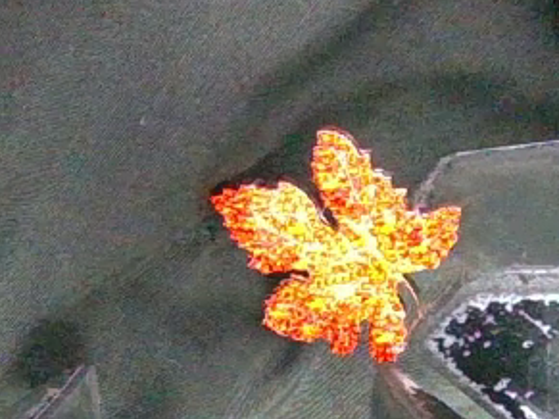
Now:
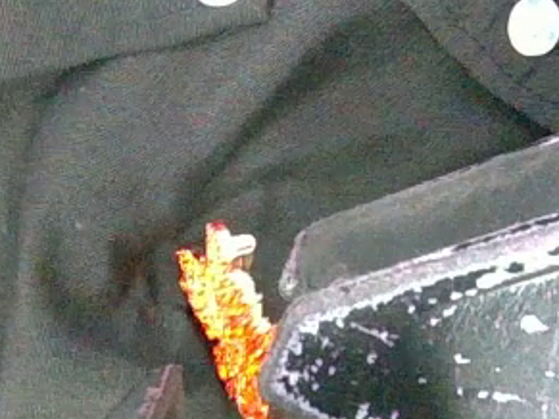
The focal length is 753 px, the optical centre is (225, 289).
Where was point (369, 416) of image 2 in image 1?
moved
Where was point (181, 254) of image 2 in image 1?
moved
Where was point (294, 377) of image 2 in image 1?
moved
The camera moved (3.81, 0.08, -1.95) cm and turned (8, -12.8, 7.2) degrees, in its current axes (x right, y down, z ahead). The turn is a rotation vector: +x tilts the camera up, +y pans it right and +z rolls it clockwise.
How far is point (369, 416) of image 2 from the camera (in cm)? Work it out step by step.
Same point in image 1: it moved, so can't triangulate
Depth by eye ~ 8.1 cm
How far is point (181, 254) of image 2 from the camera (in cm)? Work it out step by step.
Same point in image 1: it moved, so can't triangulate
Depth by eye ~ 15.4 cm
